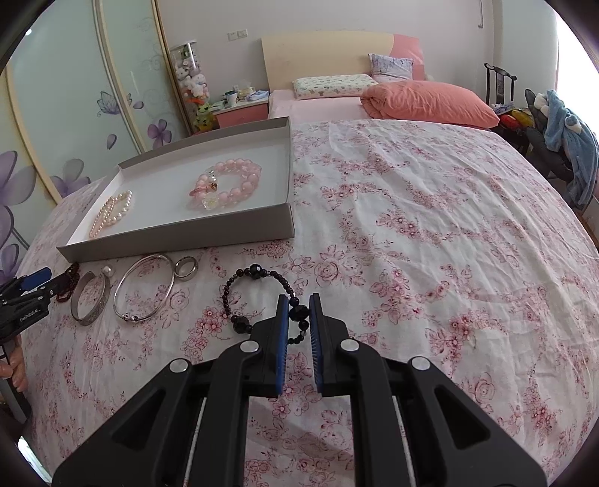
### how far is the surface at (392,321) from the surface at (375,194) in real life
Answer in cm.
12.5 cm.

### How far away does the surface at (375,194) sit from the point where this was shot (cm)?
20.8 cm.

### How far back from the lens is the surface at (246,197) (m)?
0.224 m.

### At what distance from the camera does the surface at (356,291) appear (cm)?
14.5 cm.

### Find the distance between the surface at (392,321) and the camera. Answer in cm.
12.7 cm.

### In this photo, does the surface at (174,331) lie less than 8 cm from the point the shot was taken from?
No.

